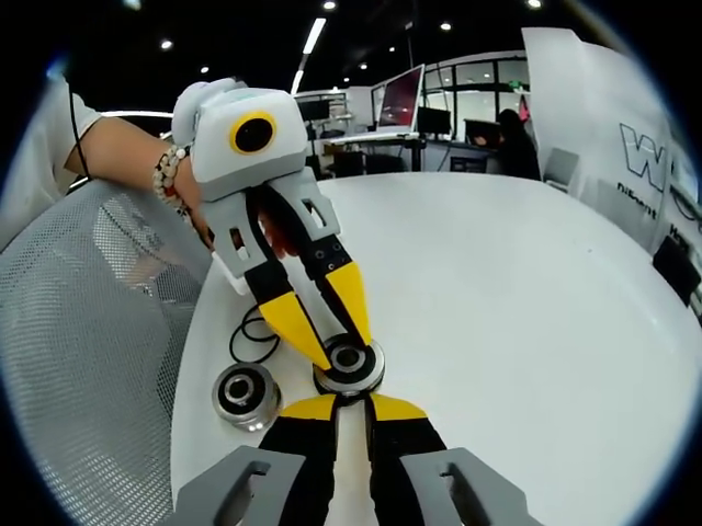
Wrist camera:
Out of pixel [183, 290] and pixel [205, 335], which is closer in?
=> pixel [205, 335]
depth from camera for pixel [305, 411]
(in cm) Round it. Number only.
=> 9
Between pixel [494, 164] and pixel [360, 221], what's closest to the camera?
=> pixel [360, 221]
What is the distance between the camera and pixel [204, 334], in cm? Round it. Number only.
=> 16
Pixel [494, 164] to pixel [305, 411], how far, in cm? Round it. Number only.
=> 231
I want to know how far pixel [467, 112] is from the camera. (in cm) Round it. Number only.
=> 268
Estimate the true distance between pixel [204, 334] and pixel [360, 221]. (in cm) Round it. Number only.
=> 24
